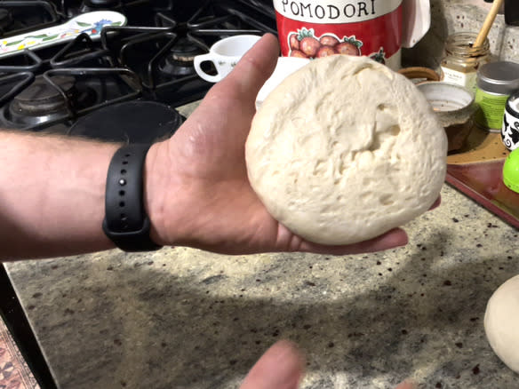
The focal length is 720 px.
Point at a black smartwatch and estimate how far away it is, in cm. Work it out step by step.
Location: (127, 201)
Edges: (125, 145), (129, 250)
Size in the image = sqrt((129 - 125)^2 + (250 - 145)^2) = 105 px
Physical size ≈ 8.0 cm
Distance = focal length * physical size / size in the image = 720 * 8.0 / 105 = 54.9 cm
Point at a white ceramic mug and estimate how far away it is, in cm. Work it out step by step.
Location: (224, 56)
Edges: (197, 75), (259, 35)
Size in the image = sqrt((259 - 197)^2 + (75 - 35)^2) = 74 px
Physical size ≈ 8.3 cm
Distance = focal length * physical size / size in the image = 720 * 8.3 / 74 = 80.8 cm
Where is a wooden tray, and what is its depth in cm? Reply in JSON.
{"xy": [491, 188], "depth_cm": 67.7}
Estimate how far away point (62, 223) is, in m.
0.546
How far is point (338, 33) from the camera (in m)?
0.728
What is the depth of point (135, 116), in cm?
75.8
